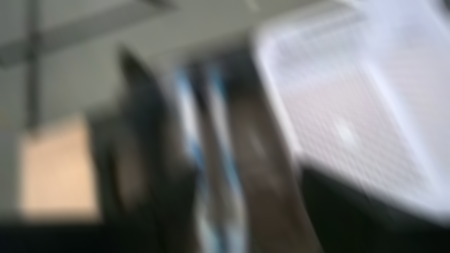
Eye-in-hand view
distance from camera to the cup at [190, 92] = 21 centimetres.
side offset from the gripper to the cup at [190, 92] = 4 centimetres left.
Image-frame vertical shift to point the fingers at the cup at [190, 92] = Up.
